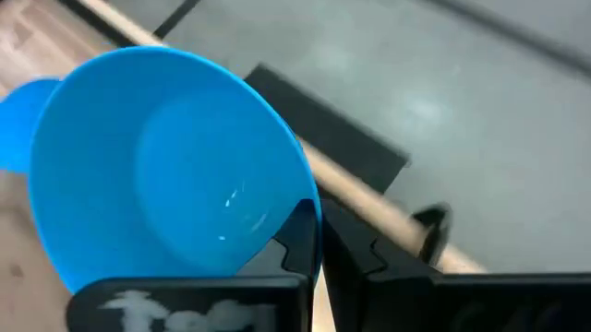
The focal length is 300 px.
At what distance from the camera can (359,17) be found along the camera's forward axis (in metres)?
1.422

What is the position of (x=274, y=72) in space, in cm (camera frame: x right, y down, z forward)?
(-9.1, -42.0, 134.4)

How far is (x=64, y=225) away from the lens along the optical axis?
0.133 meters

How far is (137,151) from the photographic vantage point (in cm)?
14.8

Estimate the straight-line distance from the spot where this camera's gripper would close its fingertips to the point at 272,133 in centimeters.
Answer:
4.5

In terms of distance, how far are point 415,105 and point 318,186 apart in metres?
1.073

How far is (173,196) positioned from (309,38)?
1.405 metres

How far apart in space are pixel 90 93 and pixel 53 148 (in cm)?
3.1

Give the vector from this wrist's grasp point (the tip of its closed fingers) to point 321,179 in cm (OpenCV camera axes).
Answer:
(1.8, -0.5, 21.6)

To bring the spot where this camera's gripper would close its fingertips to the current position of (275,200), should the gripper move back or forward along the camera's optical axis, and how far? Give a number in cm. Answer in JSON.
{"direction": "forward", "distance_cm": 3.2}

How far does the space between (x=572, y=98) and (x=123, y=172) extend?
161.0cm

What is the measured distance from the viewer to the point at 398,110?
1250 mm

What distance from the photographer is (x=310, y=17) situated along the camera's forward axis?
145.1cm

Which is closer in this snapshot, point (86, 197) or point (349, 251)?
point (349, 251)

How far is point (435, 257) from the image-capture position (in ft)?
0.863

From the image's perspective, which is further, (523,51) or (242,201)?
(523,51)

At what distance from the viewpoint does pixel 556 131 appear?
115.7 cm

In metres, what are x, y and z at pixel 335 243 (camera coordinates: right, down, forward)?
(0.011, 0.021, 0.081)

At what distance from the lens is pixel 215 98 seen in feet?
0.441

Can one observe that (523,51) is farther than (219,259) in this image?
Yes

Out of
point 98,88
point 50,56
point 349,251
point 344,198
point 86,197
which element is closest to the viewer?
point 349,251

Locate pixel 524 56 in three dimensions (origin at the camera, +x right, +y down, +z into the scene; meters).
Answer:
(0.975, -0.467, 1.268)

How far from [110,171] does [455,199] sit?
1.193 metres

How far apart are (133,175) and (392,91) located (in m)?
1.273

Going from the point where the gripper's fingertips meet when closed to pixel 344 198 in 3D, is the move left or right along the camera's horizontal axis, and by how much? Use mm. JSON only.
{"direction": "right", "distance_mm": 42}

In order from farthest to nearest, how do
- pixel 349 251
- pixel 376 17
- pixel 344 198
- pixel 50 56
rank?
pixel 376 17, pixel 50 56, pixel 344 198, pixel 349 251

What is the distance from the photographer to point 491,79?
1.251m
